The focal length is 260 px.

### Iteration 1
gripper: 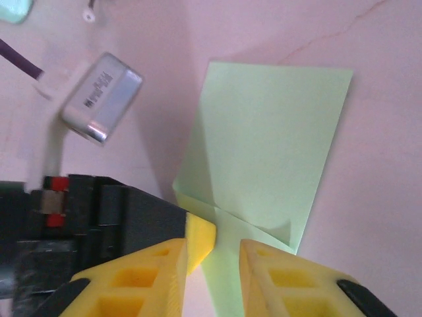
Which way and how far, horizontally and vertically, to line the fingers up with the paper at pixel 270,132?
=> 0.036 meters to the right, 0.014 meters up.

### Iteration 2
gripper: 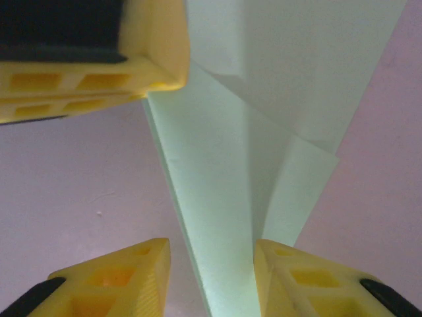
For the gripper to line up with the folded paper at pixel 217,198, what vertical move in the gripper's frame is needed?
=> 0.006 meters up.

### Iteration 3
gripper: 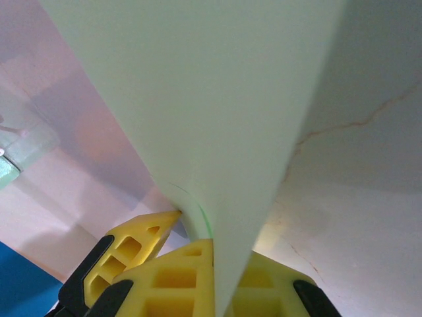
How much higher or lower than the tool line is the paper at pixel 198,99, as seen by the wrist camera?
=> 0.053 meters up.
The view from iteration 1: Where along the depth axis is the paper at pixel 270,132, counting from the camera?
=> 0.162 meters.
